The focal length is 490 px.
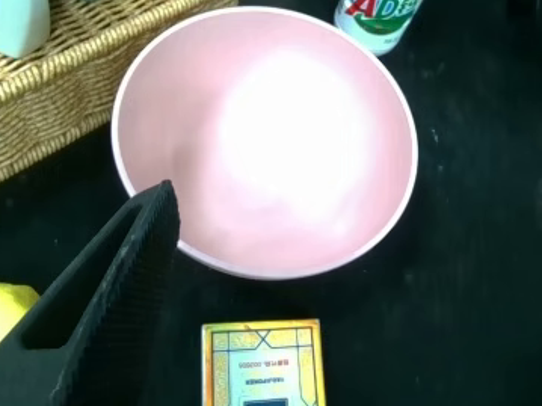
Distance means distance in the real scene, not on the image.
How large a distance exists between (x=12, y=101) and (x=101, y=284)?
0.618ft

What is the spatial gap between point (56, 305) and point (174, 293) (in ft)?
0.620

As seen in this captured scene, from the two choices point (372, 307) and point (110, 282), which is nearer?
point (110, 282)

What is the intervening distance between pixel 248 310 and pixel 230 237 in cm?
4.1

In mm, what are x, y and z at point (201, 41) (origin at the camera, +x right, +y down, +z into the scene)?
(-37, -87, 266)

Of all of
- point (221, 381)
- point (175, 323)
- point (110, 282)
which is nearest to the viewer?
point (110, 282)

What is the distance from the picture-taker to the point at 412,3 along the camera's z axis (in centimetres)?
31.4

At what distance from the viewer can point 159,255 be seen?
107 mm

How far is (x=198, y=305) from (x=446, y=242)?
0.517 feet

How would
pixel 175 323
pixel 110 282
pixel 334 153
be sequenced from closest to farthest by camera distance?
1. pixel 110 282
2. pixel 175 323
3. pixel 334 153

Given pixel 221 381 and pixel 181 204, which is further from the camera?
pixel 181 204

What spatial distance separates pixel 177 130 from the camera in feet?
0.918

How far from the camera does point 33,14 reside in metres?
0.269

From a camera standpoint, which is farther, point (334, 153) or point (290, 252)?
point (334, 153)

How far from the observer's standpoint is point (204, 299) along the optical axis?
270 millimetres

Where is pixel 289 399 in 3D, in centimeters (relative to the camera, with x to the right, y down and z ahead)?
(0.9, 9.7, 24.0)

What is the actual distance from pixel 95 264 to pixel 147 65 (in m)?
0.177

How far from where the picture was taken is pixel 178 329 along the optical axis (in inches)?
10.31

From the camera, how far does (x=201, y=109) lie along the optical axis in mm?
290

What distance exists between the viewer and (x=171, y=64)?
0.260m

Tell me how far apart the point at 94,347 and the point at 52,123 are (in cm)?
22.3

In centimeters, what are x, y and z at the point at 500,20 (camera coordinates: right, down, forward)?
(19.2, -15.3, 39.1)

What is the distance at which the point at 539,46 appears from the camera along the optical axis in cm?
38.5
